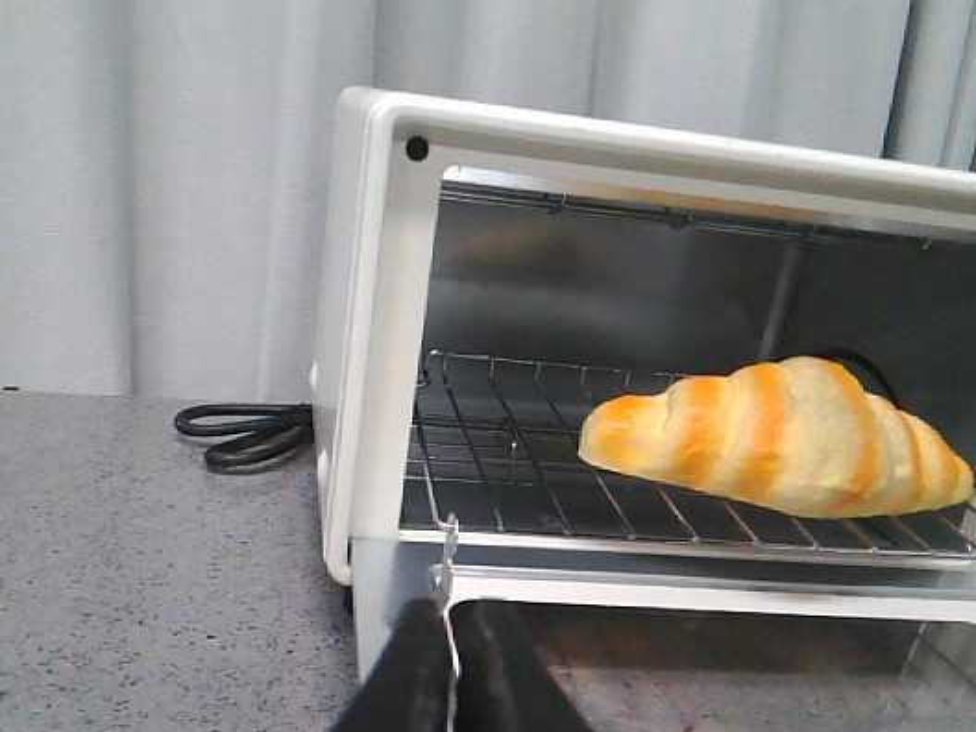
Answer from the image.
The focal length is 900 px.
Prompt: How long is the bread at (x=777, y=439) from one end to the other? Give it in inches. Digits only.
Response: 5.6

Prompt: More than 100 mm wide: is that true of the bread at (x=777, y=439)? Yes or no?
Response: no

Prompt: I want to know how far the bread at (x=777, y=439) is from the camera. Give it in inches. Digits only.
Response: 13.1

